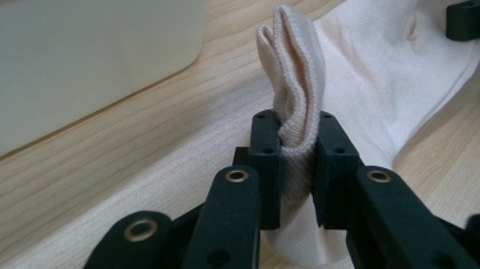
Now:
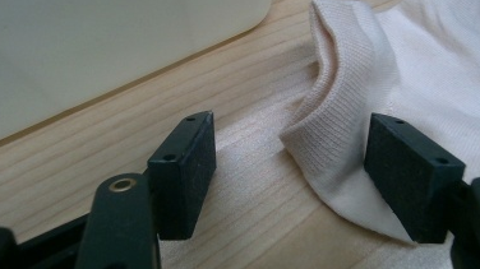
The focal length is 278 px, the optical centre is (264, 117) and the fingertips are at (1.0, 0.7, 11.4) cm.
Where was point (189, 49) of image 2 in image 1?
[129, 89]
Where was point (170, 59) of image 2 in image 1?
[112, 99]
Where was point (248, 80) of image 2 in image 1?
[183, 114]
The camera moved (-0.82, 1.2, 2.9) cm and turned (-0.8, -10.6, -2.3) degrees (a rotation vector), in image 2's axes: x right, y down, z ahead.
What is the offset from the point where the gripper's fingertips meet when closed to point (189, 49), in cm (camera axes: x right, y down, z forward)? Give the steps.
Match in image 1: (129, 89)
Lens distortion: small
Corrected for the turn = (129, 89) rotated by (0.8, 10.6, 2.3) degrees = (189, 83)
Parallax in y = 83 - 49 = 34 px
Pixels from centre = 83 - 117 = -34 px
Depth = (focal length · move down - pixels from centre · move ahead) / parallax = (278 · 1.2 - (-34) · 2.9) / 34 = (333.6 - (-98.6)) / 34 = 432.2 / 34 = 12.7 cm
Right of the camera = (x - centre x) · depth / focal length = (189 - 264) · 12.7 / 278 = -3.4 cm
Down from the camera = (y - centre y) · depth / focal length = (49 - 117) · 12.7 / 278 = -3.1 cm
From the fingertips = (right, down, depth) - fingertips = (-3.4, -3.1, 12.7) - (1.0, 0.7, 11.4) = (-4.4, -3.8, 1.3) cm
Would closing now pinch that exact spot? no
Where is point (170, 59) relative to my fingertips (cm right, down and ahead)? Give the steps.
Match in image 1: (112, 99)
Lens distortion: small
Corrected for the turn = (112, 99) rotated by (0.8, 10.6, 2.3) degrees = (174, 92)
Parallax in y = 92 - 59 = 33 px
Pixels from centre = 92 - 117 = -25 px
Depth = (focal length · move down - pixels from centre · move ahead) / parallax = (278 · 1.2 - (-25) · 2.9) / 33 = (333.6 - (-72.5)) / 33 = 406.1 / 33 = 12.3 cm
Right of the camera = (x - centre x) · depth / focal length = (170 - 264) · 12.3 / 278 = -4.2 cm
Down from the camera = (y - centre y) · depth / focal length = (59 - 117) · 12.3 / 278 = -2.6 cm
From the fingertips = (right, down, depth) - fingertips = (-4.2, -2.6, 12.3) - (1.0, 0.7, 11.4) = (-5.2, -3.3, 0.9) cm
Would closing now pinch that exact spot? no
